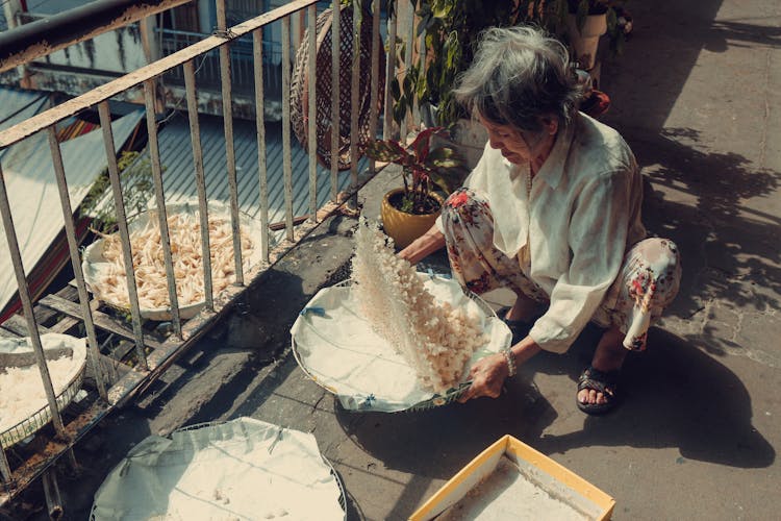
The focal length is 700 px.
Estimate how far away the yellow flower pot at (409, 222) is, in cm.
296.7
